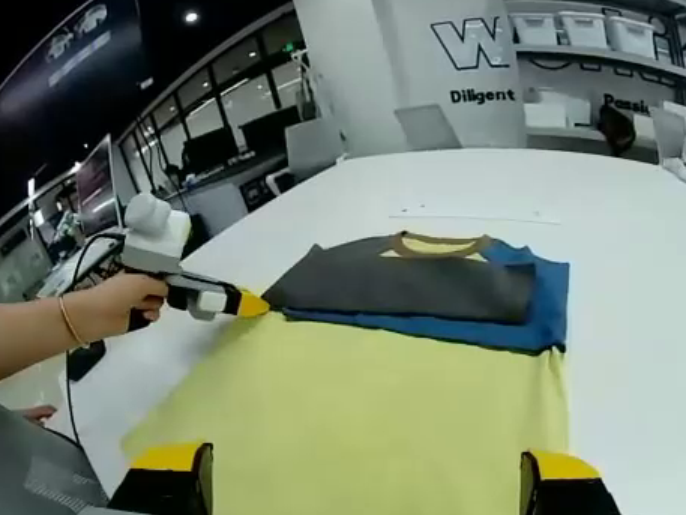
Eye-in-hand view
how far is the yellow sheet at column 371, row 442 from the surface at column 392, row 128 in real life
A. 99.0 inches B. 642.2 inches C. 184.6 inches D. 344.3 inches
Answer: A
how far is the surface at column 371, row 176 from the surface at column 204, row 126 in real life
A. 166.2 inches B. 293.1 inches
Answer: A
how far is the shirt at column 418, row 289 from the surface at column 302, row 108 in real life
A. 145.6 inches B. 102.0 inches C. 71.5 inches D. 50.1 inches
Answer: B
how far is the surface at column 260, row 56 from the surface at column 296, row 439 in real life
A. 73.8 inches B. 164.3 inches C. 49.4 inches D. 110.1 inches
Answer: B
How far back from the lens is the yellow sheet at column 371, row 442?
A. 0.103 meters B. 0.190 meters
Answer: B
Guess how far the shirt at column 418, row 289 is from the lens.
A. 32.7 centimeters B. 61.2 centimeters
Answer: A
